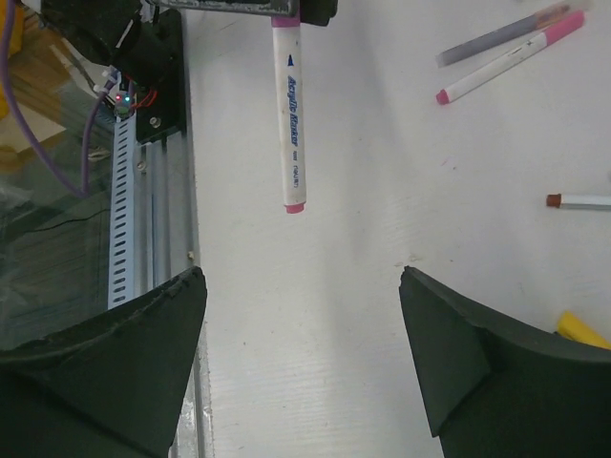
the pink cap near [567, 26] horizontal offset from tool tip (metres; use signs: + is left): -0.209
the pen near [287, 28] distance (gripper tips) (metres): 0.104
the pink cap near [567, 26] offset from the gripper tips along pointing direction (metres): 0.232
